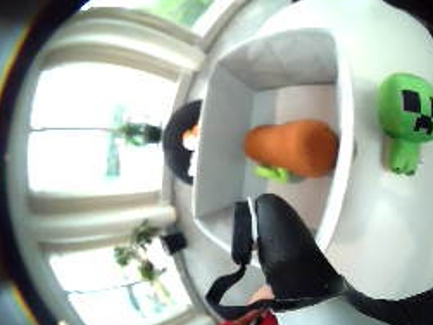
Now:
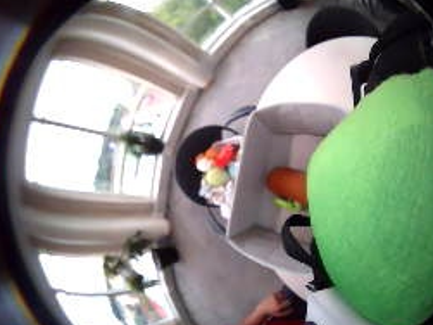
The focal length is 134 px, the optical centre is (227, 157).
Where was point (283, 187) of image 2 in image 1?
[262, 151]
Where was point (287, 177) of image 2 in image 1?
[266, 136]
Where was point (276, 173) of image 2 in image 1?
[254, 135]
